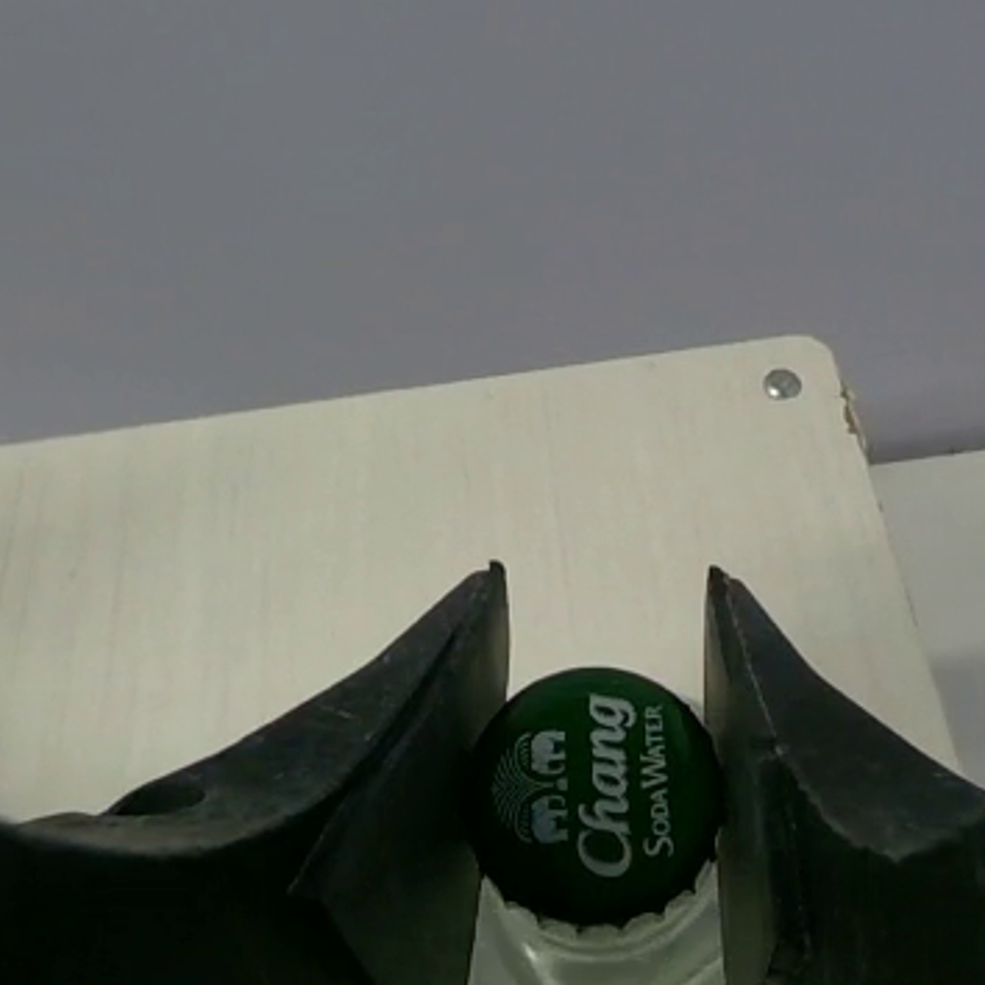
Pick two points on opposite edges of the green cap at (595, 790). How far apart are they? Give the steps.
Actual size: about 2.7 cm
Edge pixels: (595, 669), (595, 925)
Apparent size = 925 - 669 = 256 px
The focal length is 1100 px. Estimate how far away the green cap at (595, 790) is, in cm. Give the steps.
Depth = focal length * actual size / apparent size = 1100 * 2.7 / 256 = 11.6 cm
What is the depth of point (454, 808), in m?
0.108
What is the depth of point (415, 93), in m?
0.454
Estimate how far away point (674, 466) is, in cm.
33.9
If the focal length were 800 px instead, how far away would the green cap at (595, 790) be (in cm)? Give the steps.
Depth = focal length * actual size / apparent size = 800 * 2.7 / 256 = 8.4 cm
